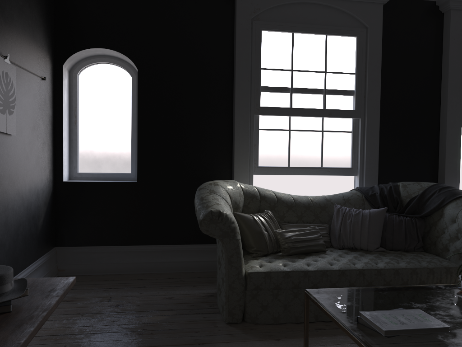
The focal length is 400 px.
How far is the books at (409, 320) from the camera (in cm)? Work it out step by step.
Endpoints: (358, 316), (449, 327)
Actual span ≈ 41.1 cm
Span in the image = √((449 − 358)² + (327 − 316)²) = 92 px
Distance = focal length × actual span / span in the image = 400 × 41.1 / 92 = 178.7 cm
